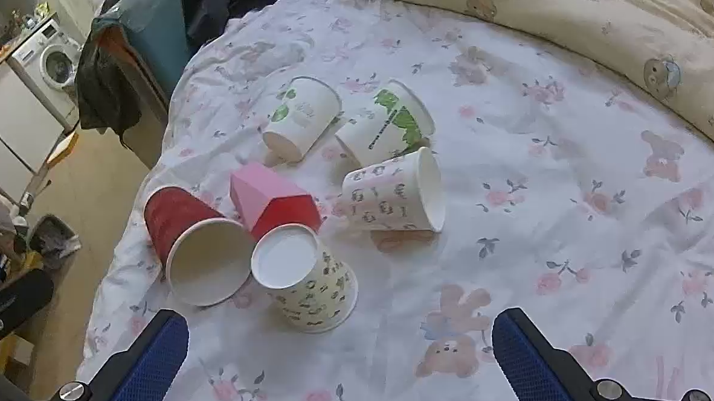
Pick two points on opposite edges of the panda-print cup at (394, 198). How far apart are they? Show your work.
Physical size ≈ 5.7 cm
Edge pixels: (394, 158), (394, 230)
Size in the image = 230 - 158 = 72 px
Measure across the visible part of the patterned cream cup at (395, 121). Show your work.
Physical size ≈ 8.3 cm
Edge pixels: (355, 159), (419, 99)
Size in the image = √((419 - 355)² + (159 - 99)²) = 88 px
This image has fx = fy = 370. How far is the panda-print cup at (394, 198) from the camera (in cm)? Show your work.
Distance = focal length · physical size / size in the image = 370 · 5.7 / 72 = 29.3 cm
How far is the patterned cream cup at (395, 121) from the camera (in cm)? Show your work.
Distance = focal length · physical size / size in the image = 370 · 8.3 / 88 = 34.9 cm
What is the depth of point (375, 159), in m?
0.350
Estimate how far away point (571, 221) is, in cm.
27.2
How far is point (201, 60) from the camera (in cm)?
62.8
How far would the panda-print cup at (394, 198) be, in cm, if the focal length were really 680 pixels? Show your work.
Distance = focal length · physical size / size in the image = 680 · 5.7 / 72 = 53.8 cm
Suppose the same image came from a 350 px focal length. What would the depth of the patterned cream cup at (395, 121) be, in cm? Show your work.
Distance = focal length · physical size / size in the image = 350 · 8.3 / 88 = 33.0 cm
